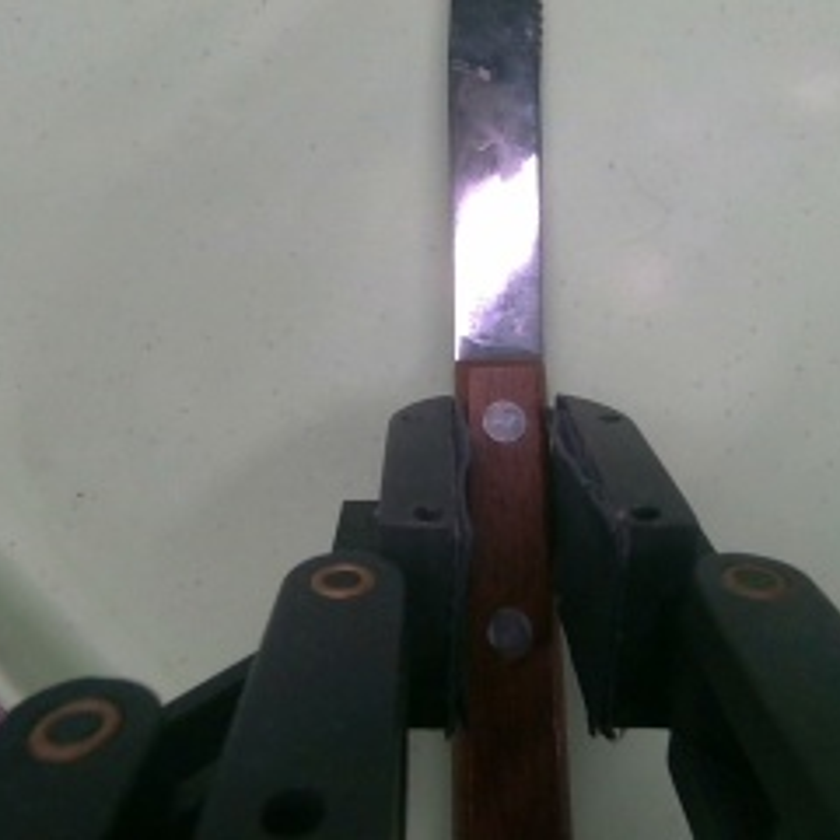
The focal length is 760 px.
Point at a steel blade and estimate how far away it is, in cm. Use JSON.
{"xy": [512, 68], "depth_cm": 10.4}
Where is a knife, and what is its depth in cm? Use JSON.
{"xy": [512, 733], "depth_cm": 8.6}
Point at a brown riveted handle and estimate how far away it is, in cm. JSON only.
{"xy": [512, 803], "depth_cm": 8.4}
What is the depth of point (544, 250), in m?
0.117
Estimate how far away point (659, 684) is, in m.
0.074
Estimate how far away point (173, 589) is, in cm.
11.2
